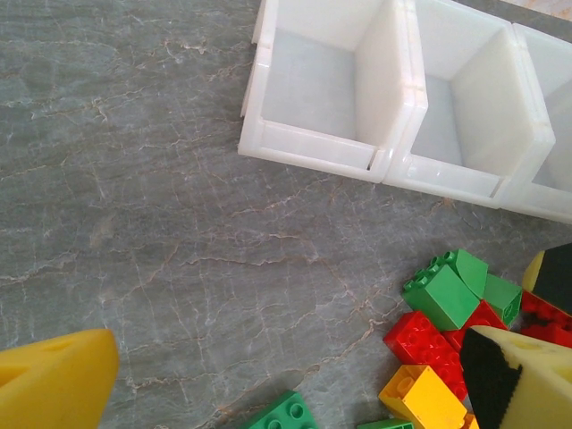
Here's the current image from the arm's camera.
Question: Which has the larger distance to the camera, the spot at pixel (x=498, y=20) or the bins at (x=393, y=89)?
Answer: spot at pixel (x=498, y=20)

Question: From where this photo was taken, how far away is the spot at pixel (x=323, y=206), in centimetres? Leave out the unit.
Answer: 29.8

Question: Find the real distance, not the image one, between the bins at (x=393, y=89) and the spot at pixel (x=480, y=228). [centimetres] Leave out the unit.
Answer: 16.4

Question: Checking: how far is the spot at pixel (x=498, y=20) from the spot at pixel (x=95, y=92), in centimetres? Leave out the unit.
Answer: 37.4

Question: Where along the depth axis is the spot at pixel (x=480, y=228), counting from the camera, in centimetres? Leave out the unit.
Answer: 33.7

